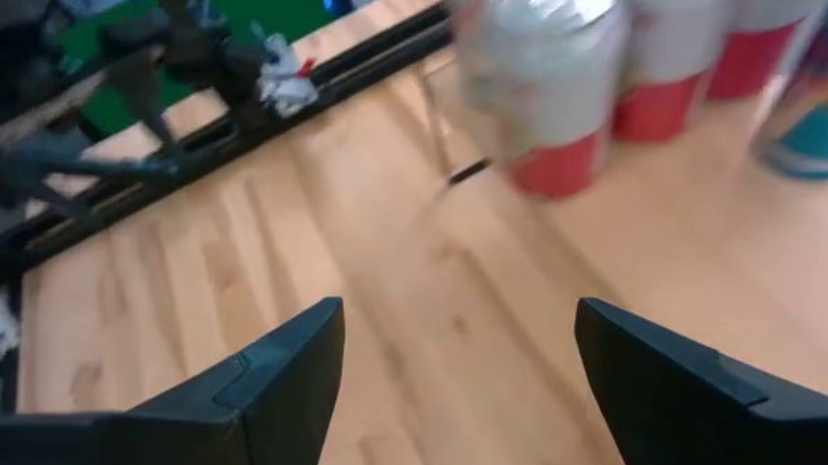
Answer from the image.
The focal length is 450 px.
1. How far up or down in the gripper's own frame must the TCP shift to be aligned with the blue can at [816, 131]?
Up: 0.030 m.
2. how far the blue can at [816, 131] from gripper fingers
Approximately 0.248 m.
